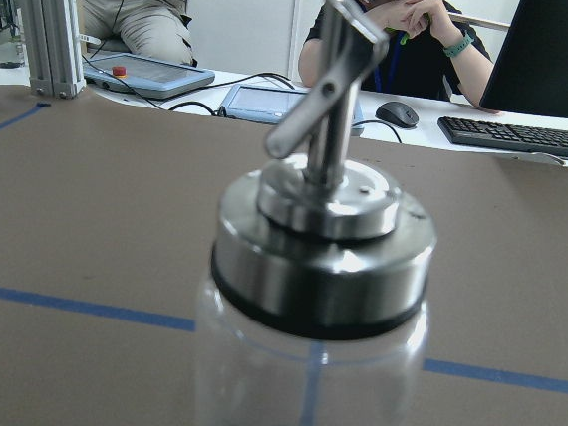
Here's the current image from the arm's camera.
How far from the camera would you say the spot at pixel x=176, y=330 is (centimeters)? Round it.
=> Approx. 29 cm.
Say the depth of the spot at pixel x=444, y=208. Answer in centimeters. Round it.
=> Approx. 48 cm.
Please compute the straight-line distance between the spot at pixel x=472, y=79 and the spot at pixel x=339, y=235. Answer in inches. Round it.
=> Approx. 47 in.
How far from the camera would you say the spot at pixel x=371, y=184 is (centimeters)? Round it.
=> Approx. 10 cm.
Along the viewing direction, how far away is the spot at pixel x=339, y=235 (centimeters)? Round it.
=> Approx. 9 cm.
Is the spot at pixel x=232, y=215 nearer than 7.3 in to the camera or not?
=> Yes.
